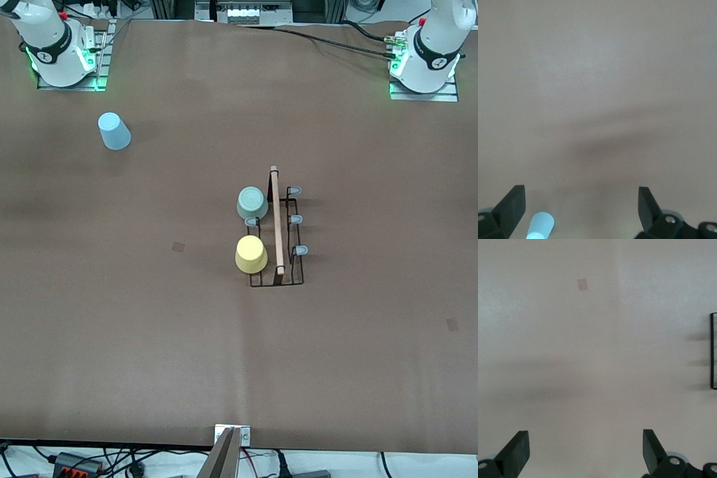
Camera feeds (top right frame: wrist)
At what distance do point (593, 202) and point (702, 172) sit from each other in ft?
1.20

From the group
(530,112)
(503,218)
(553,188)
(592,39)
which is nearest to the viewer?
(503,218)

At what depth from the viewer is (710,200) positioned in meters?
0.63

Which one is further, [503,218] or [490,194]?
[490,194]

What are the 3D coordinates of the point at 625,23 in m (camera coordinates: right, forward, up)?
(0.076, 0.532, 0.267)

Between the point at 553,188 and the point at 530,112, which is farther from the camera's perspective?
the point at 553,188

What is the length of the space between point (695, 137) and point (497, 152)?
0.61m

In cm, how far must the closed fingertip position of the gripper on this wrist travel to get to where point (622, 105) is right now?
42.9

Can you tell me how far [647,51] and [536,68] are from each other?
0.32 metres

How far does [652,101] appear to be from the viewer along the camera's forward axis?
0.57 meters

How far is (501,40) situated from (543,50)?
0.12 m

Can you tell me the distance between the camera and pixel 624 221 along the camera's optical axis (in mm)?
641

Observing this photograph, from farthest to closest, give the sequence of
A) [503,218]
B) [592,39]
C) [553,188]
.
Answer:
[553,188] → [592,39] → [503,218]

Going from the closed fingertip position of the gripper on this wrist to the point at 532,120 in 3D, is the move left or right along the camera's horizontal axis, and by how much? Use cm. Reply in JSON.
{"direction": "left", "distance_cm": 18.5}

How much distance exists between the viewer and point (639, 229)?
648 millimetres

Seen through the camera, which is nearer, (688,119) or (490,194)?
(688,119)

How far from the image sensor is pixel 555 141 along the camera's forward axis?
0.59 m

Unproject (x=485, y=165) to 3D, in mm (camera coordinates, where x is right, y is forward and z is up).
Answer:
(-355, 601, -146)

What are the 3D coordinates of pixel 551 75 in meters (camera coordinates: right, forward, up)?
(-0.134, 0.555, 0.127)

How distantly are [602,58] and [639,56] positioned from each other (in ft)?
0.35

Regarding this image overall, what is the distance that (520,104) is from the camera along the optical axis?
56.8cm

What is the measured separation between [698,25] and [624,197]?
560 mm

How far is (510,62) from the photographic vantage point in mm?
547

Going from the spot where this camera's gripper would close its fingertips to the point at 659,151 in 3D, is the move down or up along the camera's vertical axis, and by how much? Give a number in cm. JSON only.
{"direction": "down", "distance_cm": 3.9}

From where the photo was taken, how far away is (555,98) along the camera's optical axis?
0.57 m

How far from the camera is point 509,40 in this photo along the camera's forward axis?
21.11 inches

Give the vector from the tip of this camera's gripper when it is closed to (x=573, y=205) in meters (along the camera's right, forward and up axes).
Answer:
(-0.066, 0.465, -0.223)
